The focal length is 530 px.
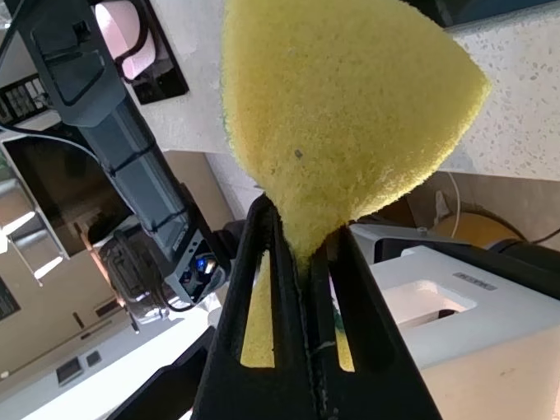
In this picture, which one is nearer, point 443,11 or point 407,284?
point 407,284

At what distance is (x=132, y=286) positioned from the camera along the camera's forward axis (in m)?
1.484

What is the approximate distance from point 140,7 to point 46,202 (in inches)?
34.66

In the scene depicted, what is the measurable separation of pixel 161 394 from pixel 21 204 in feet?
4.143

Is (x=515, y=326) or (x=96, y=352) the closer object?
(x=515, y=326)

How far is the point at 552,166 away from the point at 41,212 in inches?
55.15

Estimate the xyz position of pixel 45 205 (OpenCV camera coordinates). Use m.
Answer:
(-0.686, -0.013, 1.497)

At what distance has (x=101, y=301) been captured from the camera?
4.192m

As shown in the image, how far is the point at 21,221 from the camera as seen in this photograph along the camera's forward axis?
145.9cm

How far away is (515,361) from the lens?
39.0 cm

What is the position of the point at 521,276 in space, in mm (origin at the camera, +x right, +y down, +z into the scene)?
(209, 58, 472)

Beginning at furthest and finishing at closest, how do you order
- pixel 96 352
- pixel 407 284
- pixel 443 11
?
pixel 96 352 → pixel 443 11 → pixel 407 284

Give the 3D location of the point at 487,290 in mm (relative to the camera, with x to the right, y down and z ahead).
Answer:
(172, 68, 451)

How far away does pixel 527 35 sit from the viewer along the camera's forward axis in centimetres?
30.7

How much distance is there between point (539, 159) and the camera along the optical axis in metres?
0.342

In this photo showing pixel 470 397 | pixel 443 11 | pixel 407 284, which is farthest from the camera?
pixel 443 11

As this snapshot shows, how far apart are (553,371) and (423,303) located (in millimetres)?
114

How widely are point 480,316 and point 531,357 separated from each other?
0.044 meters

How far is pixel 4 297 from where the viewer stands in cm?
382.8

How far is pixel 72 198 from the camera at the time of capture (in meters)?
1.542

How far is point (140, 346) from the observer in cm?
387.4

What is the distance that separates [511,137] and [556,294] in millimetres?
166
